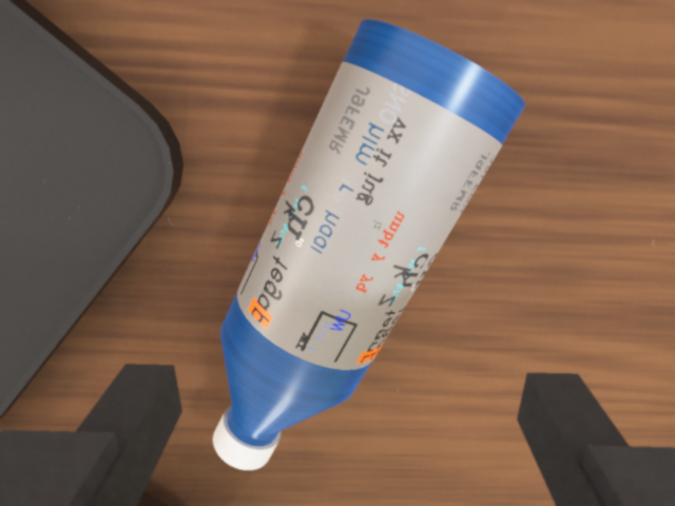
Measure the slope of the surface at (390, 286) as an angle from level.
27°

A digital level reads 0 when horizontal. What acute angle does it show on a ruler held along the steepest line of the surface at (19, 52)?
0°

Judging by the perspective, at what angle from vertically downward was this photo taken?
21°

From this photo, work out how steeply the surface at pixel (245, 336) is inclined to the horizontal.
47°

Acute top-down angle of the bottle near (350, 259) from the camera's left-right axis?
64°

